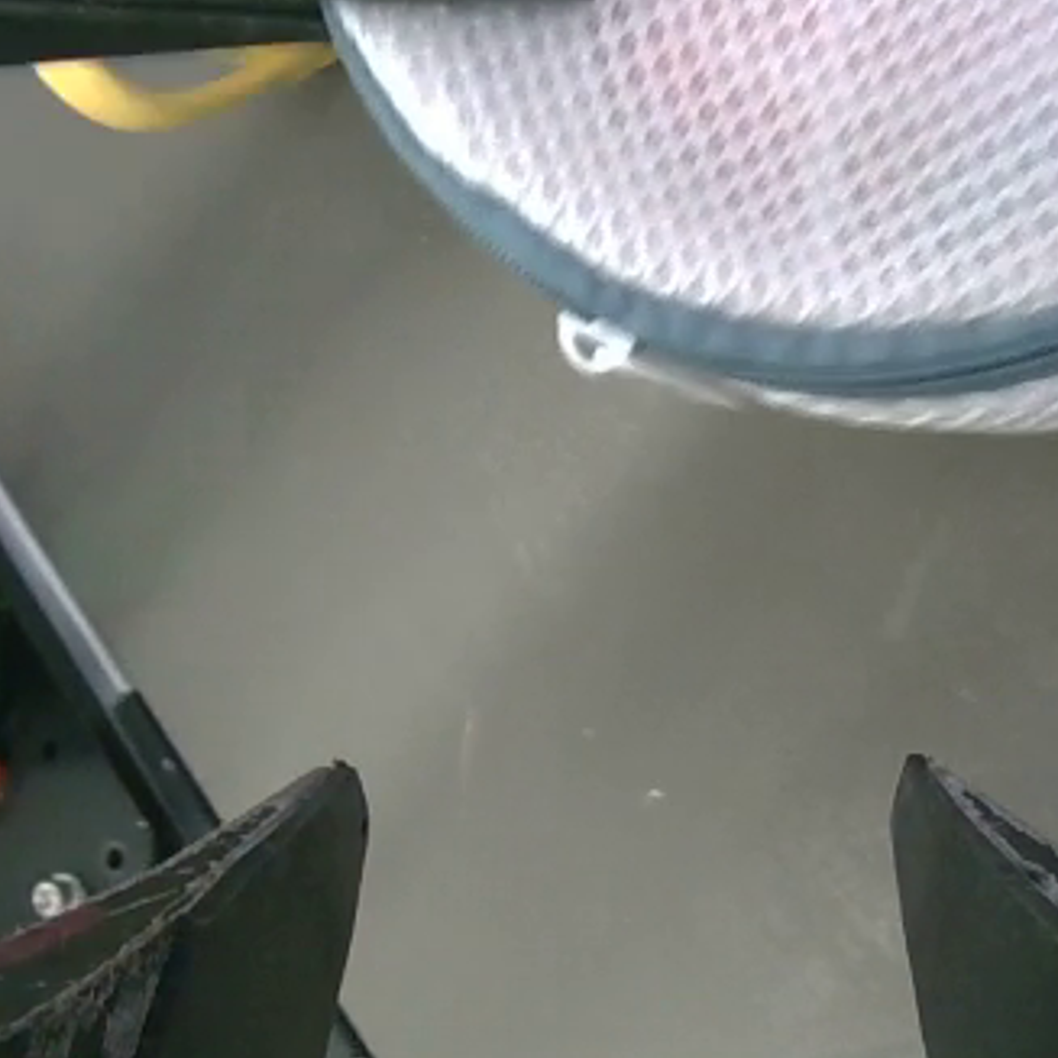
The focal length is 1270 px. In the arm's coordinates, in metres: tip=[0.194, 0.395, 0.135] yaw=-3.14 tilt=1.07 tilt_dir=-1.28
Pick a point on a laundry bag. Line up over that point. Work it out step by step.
Laundry bag: pixel (914, 127)
Where the gripper would land: (904, 794)
Gap right in the image ≈ 0.033 m
Gap up in the image ≈ 0.080 m
Image right, in the arm's axes = (cos(yaw), sin(yaw)) = (cos(-3.14), sin(-3.14)) = (-1.000, -0.002)
Image up, in the arm's axes = (-sin(yaw), cos(yaw)) = (0.002, -1.000)
Move = gap right × image right + gap up × image up = 0.033 × (-1.000, -0.002) + 0.080 × (0.002, -1.000) = (-0.033, -0.080) m
Target = tip + move = (0.194, 0.395) + (-0.033, -0.080) = (0.161, 0.315) m
Distance to move = √((-0.033)² + (-0.080)²) = 0.087 m
Lined up to begin with (within 0.02 m)? 0.087 ≥ 0.02, so no
